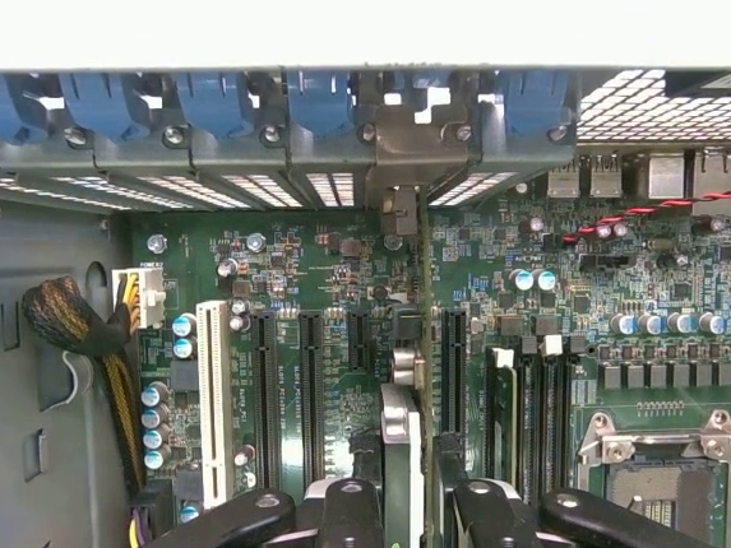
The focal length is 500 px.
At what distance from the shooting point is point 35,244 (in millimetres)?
161

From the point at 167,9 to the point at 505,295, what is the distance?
179 millimetres

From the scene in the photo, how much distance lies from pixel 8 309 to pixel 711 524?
29.4 centimetres

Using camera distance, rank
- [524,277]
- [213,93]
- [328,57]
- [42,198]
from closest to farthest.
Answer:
[328,57]
[213,93]
[42,198]
[524,277]

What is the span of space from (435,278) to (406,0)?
15.8 cm

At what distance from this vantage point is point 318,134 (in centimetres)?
10.2

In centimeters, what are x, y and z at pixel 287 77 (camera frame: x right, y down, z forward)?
(-1.4, -3.6, 9.3)

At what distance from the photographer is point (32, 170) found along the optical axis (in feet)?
0.361

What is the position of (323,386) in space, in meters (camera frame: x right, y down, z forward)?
(-0.018, 0.049, 0.217)

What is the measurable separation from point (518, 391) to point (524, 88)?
0.154m

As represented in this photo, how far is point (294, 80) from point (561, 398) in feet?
0.598

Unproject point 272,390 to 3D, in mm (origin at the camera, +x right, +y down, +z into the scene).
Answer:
(-40, 50, 214)

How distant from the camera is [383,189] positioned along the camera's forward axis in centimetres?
14.9

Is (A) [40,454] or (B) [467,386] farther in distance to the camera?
(B) [467,386]

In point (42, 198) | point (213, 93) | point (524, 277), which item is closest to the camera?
point (213, 93)

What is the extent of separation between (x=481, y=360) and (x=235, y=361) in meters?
0.107

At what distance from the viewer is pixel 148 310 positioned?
0.649ft

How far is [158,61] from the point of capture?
0.220 feet

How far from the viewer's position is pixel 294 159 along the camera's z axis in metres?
0.107

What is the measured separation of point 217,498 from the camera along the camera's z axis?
20.7cm

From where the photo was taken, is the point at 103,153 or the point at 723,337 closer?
the point at 103,153

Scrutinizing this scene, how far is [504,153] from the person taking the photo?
0.107 meters
